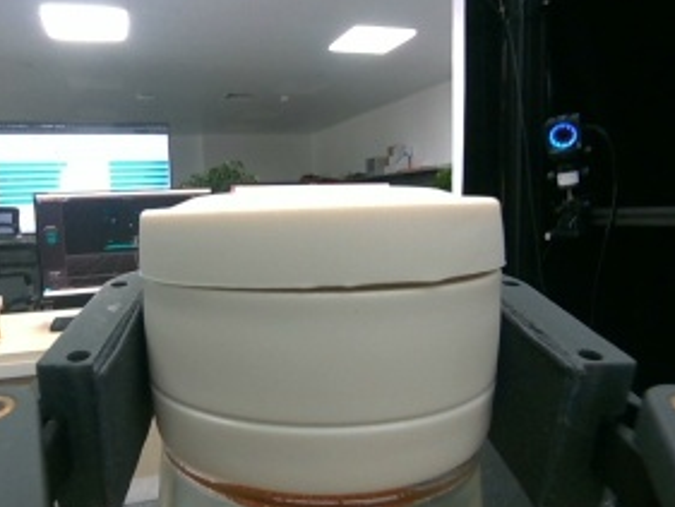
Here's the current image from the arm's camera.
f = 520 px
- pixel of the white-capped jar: <318, 340>
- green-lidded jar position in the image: Green-lidded jar not visible
